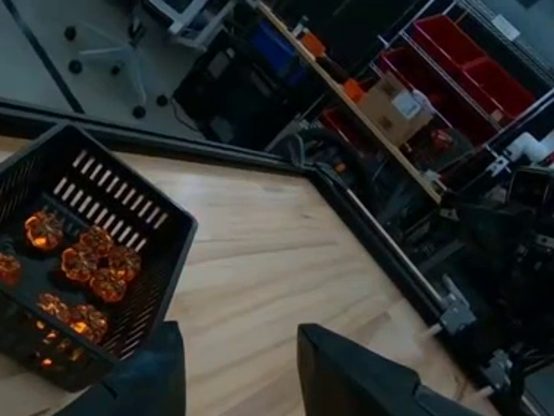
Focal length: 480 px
**Question:** Robot, how far are your fingertips from the dark-piece basket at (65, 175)?
[A] 25.4 cm
[B] 16.3 cm
[C] 10.5 cm
**Answer:** A

